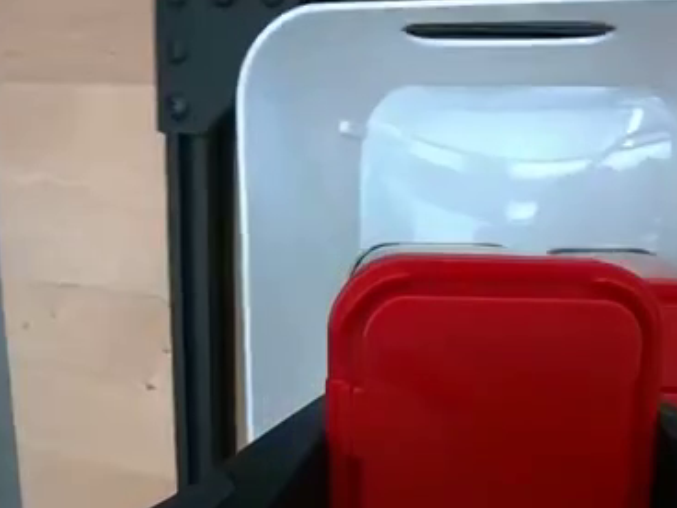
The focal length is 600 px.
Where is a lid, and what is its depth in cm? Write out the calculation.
Position in the image: (490, 381)
Edges: (328, 450), (654, 450)
Size in pixels = 654 − 328 = 326 px
Physical size ≈ 4.7 cm
Depth = focal length × physical size ÷ size in pixels = 600 × 4.7 ÷ 326 = 8.7 cm
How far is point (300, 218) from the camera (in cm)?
20.4
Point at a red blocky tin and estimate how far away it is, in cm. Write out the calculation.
Position in the image: (490, 442)
Edges: (330, 450), (654, 450)
Size in pixels = 654 − 330 = 324 px
Physical size ≈ 4.6 cm
Depth = focal length × physical size ÷ size in pixels = 600 × 4.6 ÷ 324 = 8.5 cm
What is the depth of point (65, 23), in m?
0.27
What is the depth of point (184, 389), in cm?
26.6
